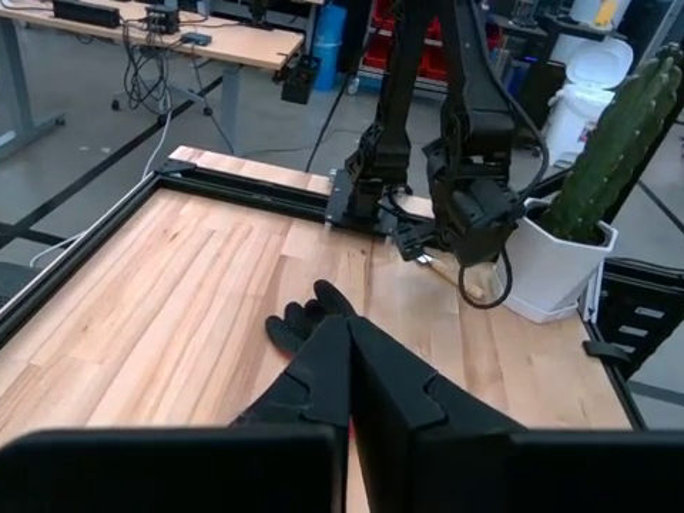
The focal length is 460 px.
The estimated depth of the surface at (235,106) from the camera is 252.6 cm.
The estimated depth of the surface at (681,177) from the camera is 407.5 cm.
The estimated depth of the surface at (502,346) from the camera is 64.3 cm.
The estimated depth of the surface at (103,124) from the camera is 295.2 cm.
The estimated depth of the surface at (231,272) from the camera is 65.5 cm.
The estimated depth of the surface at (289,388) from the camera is 7.0 cm.
